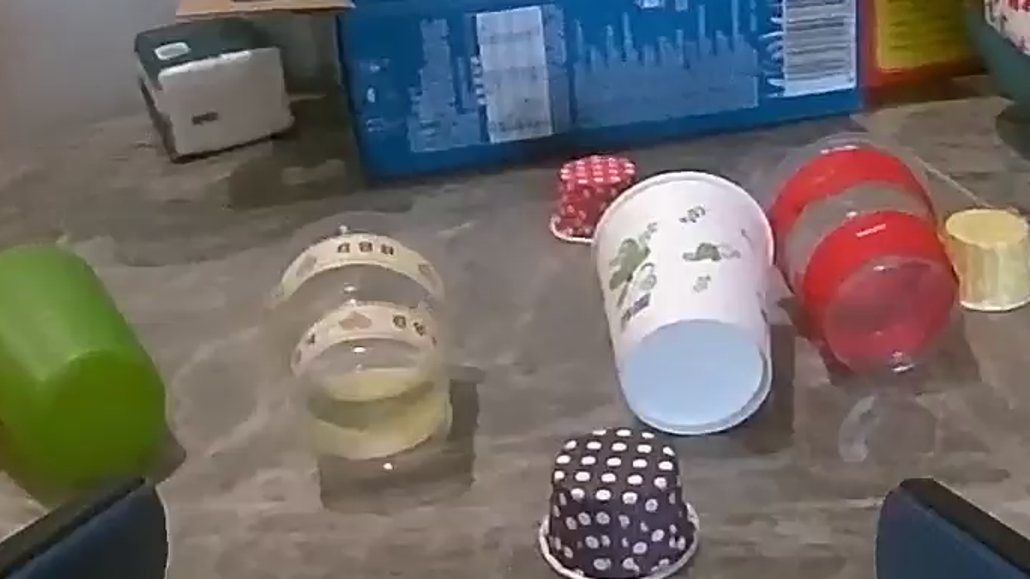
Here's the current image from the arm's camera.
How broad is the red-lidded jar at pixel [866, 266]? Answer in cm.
About 5.8 centimetres, judging by the image.
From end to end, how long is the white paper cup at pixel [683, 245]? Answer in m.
Estimated 0.096 metres.
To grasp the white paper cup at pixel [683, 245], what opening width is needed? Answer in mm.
Probably around 56 millimetres.
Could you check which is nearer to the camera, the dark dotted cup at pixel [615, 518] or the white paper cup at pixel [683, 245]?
The dark dotted cup is in front.
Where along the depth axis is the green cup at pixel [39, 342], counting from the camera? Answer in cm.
It's roughly 37.0 centimetres from the lens.
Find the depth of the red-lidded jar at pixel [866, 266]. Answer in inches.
Roughly 15.0 inches.
